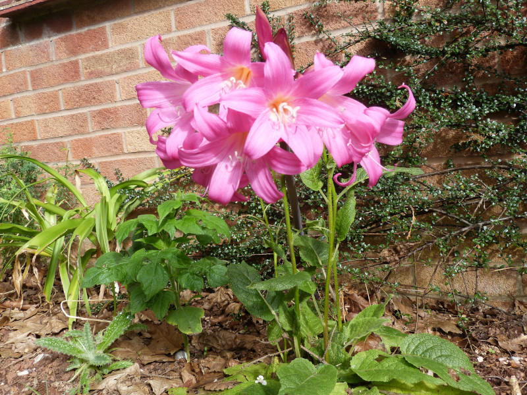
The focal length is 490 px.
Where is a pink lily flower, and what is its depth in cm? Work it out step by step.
Location: (167, 101)
Edge pixels: (159, 35), (170, 167)
Apparent span = sqrt((170 - 159)^2 + (167 - 35)^2) = 132 px
Real span: about 16.1 cm
Distance = focal length * real span / apparent span = 490 * 16.1 / 132 = 59.8 cm
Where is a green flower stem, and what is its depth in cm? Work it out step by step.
Location: (294, 268)
Edge pixels: (282, 174), (300, 356)
Apparent span = sqrt((300 - 282)^2 + (356 - 174)^2) = 183 px
Real span: about 28.7 cm
Distance = focal length * real span / apparent span = 490 * 28.7 / 183 = 76.8 cm
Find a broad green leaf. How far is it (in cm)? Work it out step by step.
Location: (387, 368)
Edge pixels: (351, 360), (442, 380)
Apparent span = sqrt((442 - 351)^2 + (380 - 360)^2) = 93 px
Real span: about 13.3 cm
Distance = focal length * real span / apparent span = 490 * 13.3 / 93 = 70.1 cm
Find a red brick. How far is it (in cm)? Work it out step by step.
Location: (127, 166)
Edge pixels: (100, 170), (157, 162)
Apparent span = sqrt((157 - 100)^2 + (170 - 162)^2) = 58 px
Real span: about 17.0 cm
Distance = focal length * real span / apparent span = 490 * 17.0 / 58 = 143.6 cm
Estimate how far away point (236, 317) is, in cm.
111.9
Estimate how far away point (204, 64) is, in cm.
55.2
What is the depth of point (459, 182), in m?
1.076
